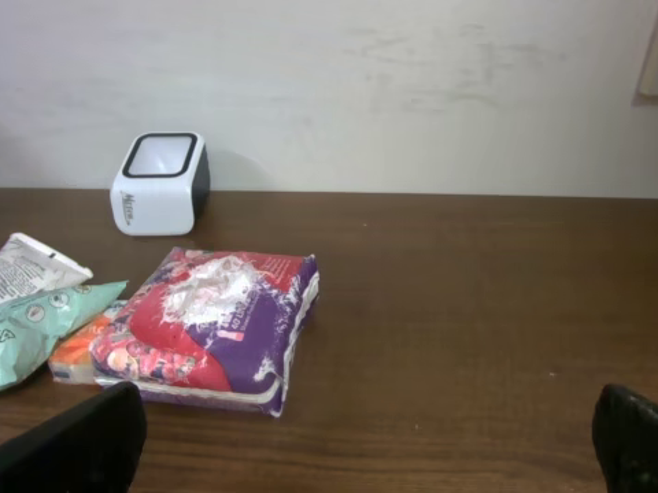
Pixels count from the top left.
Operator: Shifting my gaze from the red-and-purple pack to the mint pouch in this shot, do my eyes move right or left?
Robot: left
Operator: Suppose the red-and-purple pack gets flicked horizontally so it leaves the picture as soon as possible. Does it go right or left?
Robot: left
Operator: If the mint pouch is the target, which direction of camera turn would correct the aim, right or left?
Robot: left
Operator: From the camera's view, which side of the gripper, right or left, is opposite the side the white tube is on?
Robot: right
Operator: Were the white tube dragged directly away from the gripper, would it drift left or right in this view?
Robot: left
